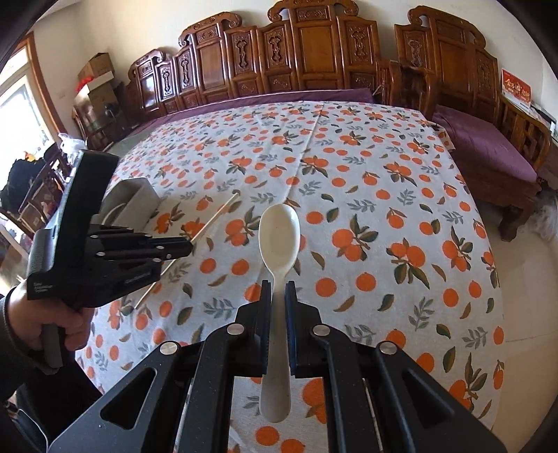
Query: Say the depth of the box @ (133, 199). [cm] Use a full sentence.
Result: The distance from the camera to the box @ (133, 199) is 28.8 centimeters.
Query: Say the depth of the chopstick @ (209, 223). [cm] Use a full sentence.
Result: The distance from the camera to the chopstick @ (209, 223) is 29.1 centimeters.
Query: Say the depth of the white spoon @ (279, 230). [cm] Use a full sentence.
Result: The distance from the camera to the white spoon @ (279, 230) is 15.5 centimeters.
Query: Say the depth of the spot at (287, 98). [cm] Use a full sentence.
Result: The distance from the camera to the spot at (287, 98) is 94.6 centimeters.
Query: Say the depth of the spot at (216, 244). [cm] Use a full sentence.
Result: The distance from the camera to the spot at (216, 244) is 26.5 centimeters.
Query: Say the depth of the spot at (318, 354). [cm] Use a full sentence.
Result: The distance from the camera to the spot at (318, 354) is 7.1 centimeters.
Query: For this image, determine the depth of the spot at (226, 78). [cm] Use a full sentence.
Result: In camera coordinates, the spot at (226, 78) has a depth of 110.5 centimeters.
Query: Checking: how far is the spot at (224, 299) from my camera right now? [cm] Use a full sentence.
Result: The scene depth at the spot at (224, 299) is 21.6 centimeters.
